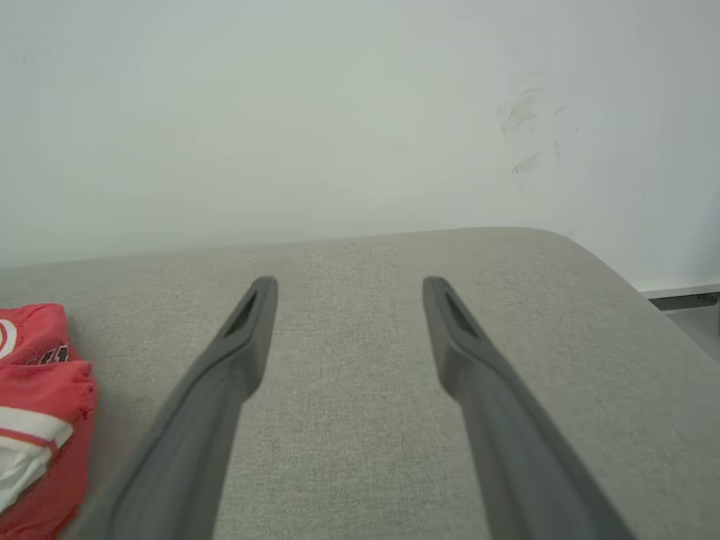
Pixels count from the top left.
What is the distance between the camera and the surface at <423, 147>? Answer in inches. about 24.0 inches
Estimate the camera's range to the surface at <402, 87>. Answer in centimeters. about 55.8 centimeters
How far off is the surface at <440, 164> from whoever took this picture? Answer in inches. about 24.7 inches
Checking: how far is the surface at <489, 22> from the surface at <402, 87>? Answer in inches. about 5.9 inches
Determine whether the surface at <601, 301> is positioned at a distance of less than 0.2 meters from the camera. no
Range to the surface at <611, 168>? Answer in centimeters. about 66.0 centimeters
